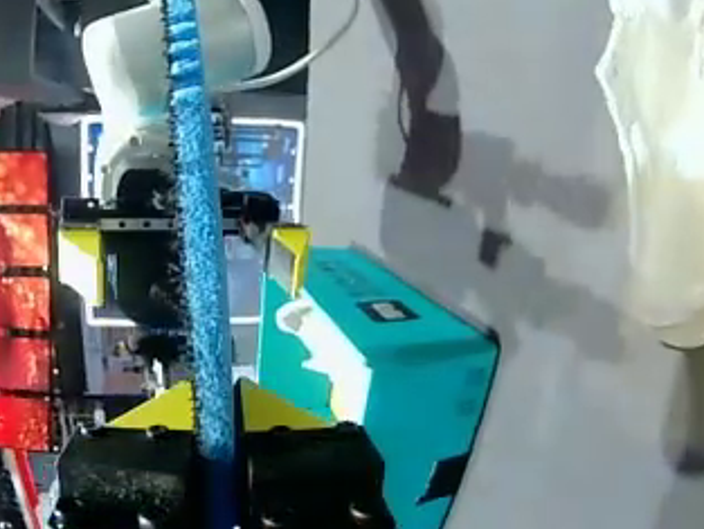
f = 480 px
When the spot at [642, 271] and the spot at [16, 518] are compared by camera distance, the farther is the spot at [16, 518].
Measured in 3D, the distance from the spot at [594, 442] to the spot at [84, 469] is 362 mm.
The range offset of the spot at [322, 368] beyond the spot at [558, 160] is 206 mm.
